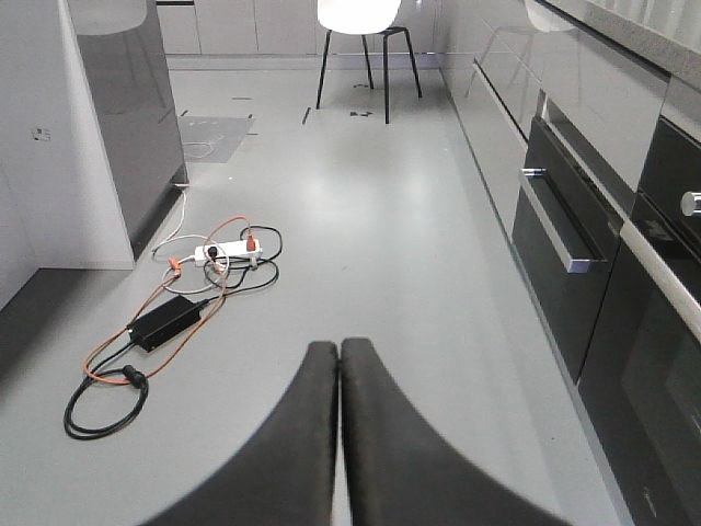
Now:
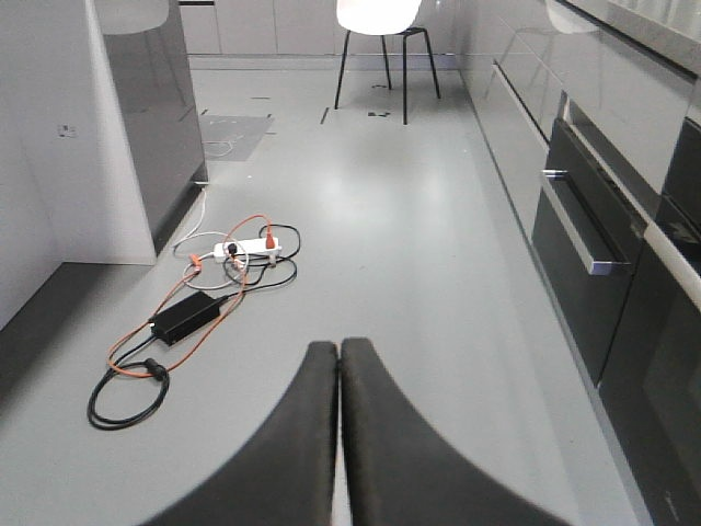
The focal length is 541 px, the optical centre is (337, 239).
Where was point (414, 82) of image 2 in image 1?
[395, 81]
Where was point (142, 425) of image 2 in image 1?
[120, 434]
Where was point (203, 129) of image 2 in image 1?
[182, 131]
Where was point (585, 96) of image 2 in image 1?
[563, 95]
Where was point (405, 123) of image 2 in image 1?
[387, 122]
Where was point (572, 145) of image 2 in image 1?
[550, 143]
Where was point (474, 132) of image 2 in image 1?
[455, 130]
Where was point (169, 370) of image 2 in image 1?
[148, 377]
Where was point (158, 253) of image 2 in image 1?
[136, 257]
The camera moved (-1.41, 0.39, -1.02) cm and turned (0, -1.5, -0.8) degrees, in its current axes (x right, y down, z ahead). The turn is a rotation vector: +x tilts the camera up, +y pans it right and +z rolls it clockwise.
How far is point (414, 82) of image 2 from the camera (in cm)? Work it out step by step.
In image 1: (395, 81)
Lens distortion: small
With the camera's turn undone = (395, 81) rotated by (0, 1.5, 0.8) degrees = (412, 81)
Disparity in x = 412 − 414 = -2 px, too small to triangulate
Depth ≈ 354.5 cm
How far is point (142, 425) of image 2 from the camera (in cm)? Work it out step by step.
In image 1: (120, 434)
Lens distortion: small
With the camera's turn undone = (120, 434) rotated by (0, 1.5, 0.8) degrees = (134, 429)
Disparity in x = 134 − 142 = -8 px, too small to triangulate
Depth ≈ 124.2 cm
